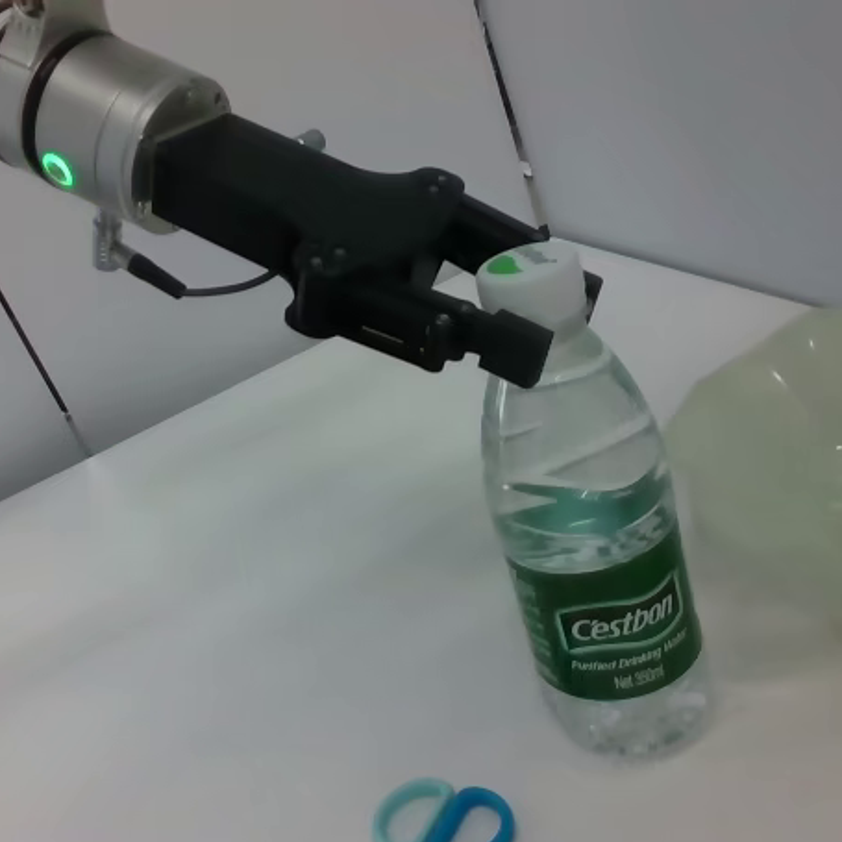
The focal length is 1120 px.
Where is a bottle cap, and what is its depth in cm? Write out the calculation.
Pixel: (532, 282)
Edges: (482, 299), (584, 279)
Apparent span = √((584 − 482)² + (299 − 279)²) = 104 px
True span ≈ 3.1 cm
Depth = focal length × true span ÷ apparent span = 1120 × 3.1 ÷ 104 = 33.4 cm
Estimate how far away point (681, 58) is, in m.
0.644
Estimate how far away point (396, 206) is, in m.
0.353
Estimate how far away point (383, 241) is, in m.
0.346
